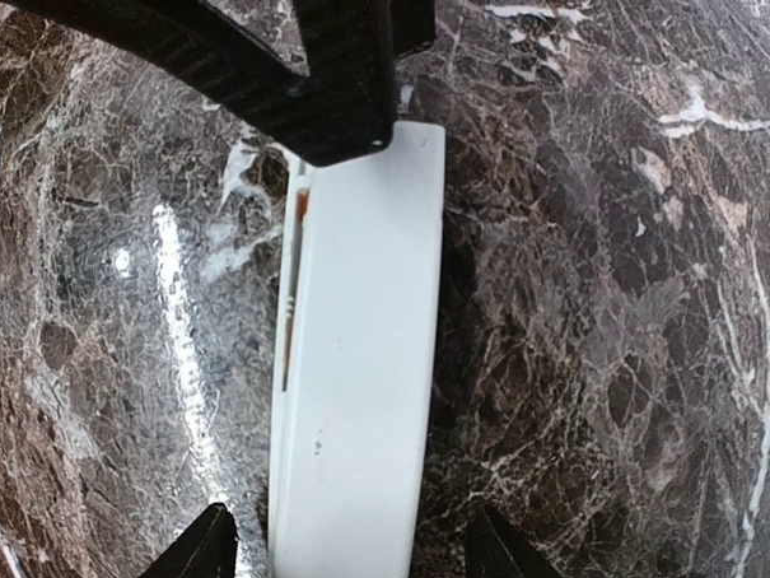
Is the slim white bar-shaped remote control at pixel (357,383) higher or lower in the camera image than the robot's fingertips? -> In the camera image, the slim white bar-shaped remote control at pixel (357,383) appears higher than the robot's fingertips.
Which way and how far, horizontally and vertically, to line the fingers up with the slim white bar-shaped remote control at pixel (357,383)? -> Shift it 0.1 centimetres to the right and 3.7 centimetres up.
